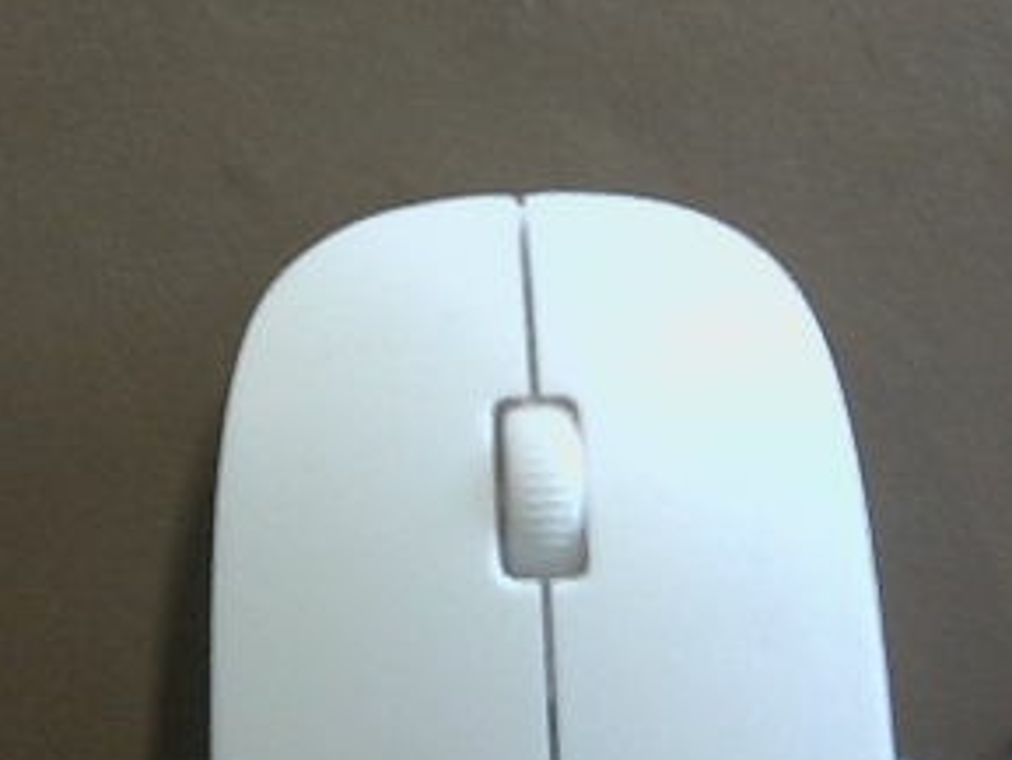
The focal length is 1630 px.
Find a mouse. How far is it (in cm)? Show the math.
Location: (558, 747)
Opposite edges: (211, 626), (880, 626)
Size in the image = 880 - 211 = 669 px
Actual size: about 5.5 cm
Distance from the camera = focal length * actual size / size in the image = 1630 * 5.5 / 669 = 13.4 cm
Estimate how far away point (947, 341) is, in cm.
16.0
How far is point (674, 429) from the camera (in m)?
0.14
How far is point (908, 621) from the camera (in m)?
0.16
